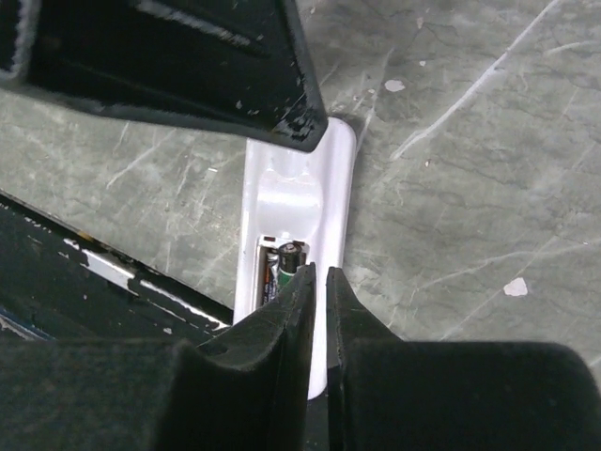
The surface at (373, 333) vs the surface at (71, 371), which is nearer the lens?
the surface at (71, 371)
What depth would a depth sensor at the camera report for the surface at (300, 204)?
about 7.0 inches
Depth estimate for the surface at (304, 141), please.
about 5.0 inches
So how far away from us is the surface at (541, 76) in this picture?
about 6.4 inches
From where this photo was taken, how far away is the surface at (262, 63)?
about 4.2 inches
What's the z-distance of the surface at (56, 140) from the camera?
about 9.3 inches
